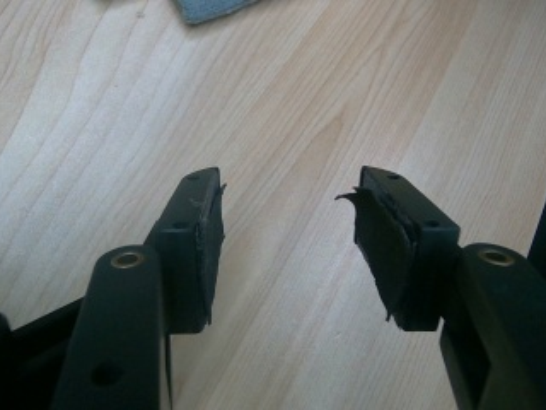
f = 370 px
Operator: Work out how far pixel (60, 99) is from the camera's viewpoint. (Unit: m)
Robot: 0.167 m.
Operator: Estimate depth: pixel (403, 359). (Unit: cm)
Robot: Around 17.3 cm.
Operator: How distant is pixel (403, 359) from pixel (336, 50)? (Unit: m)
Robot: About 0.161 m apart.
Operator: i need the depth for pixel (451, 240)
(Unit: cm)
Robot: Its depth is about 7.6 cm.
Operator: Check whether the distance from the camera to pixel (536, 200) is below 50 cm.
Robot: yes
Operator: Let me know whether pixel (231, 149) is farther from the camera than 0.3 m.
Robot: no
